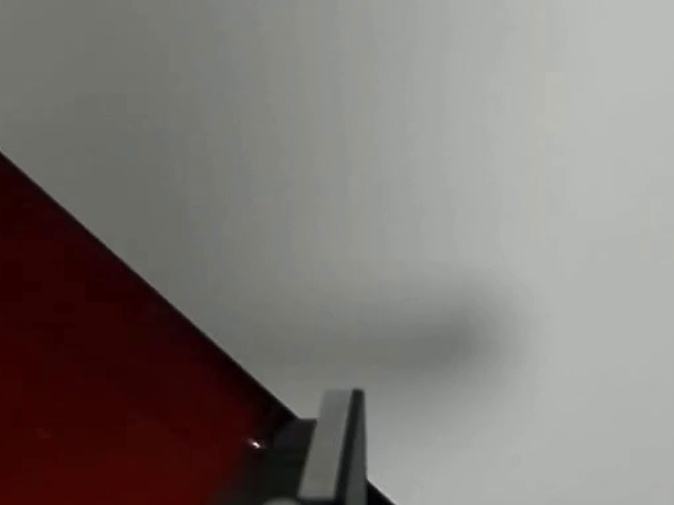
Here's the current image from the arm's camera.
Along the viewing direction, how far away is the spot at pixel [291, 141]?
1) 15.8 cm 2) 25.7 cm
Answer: 2
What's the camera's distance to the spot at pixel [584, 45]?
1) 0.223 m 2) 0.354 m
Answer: 1
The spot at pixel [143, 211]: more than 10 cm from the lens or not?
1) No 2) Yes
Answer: 2
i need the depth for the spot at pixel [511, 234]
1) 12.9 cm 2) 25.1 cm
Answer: 2
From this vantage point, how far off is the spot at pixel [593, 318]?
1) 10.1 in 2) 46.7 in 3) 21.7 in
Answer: 1
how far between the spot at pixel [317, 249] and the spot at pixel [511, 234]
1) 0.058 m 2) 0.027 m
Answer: 1
